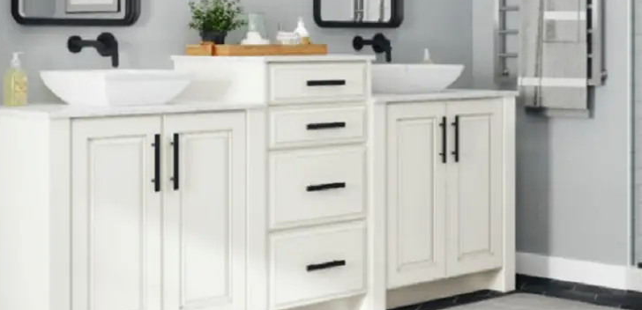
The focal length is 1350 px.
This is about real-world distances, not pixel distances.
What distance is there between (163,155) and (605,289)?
235 cm

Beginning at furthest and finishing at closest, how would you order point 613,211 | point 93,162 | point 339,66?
point 613,211 > point 339,66 > point 93,162

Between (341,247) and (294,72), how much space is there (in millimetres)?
701

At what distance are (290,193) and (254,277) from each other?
34 centimetres

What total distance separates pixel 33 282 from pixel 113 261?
263mm

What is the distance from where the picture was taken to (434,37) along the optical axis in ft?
20.4

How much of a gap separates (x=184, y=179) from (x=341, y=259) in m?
0.85

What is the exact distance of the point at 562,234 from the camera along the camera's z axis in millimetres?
6111

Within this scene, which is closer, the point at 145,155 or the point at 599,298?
the point at 145,155

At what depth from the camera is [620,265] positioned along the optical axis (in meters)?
5.88

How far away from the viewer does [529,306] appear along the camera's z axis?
5.45 m

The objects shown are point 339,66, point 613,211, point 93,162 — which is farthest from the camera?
point 613,211

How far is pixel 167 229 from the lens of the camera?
175 inches

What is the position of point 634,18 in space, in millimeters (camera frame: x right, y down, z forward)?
(1343, -584, 5751)

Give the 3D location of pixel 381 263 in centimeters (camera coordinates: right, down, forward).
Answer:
(23, 42, 520)

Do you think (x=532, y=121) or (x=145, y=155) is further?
(x=532, y=121)

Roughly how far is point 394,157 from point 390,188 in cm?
12

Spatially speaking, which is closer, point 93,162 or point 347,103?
point 93,162

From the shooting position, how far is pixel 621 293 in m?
5.77

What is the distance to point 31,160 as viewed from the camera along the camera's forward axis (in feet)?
13.8

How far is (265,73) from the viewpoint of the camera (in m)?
4.75

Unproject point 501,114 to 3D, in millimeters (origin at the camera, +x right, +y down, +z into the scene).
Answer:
(759, -169, 5662)

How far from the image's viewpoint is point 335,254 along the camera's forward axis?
5.05 meters
